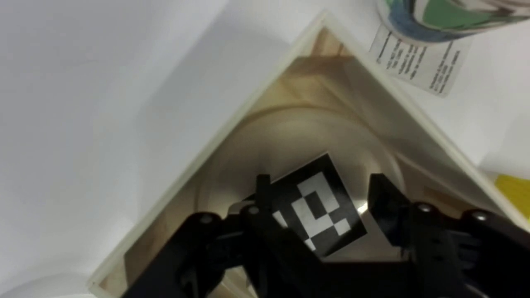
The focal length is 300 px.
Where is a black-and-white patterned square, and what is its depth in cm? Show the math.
Pixel: (313, 208)
Edges: (293, 172), (336, 250)
Size in the image = √((336 - 293)² + (250 - 172)²) = 89 px
Actual size ≈ 5.3 cm
Distance = focal length × actual size / size in the image = 300 × 5.3 / 89 = 17.9 cm
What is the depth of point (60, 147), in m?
0.155
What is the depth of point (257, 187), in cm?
14.7
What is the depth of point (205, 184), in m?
0.168
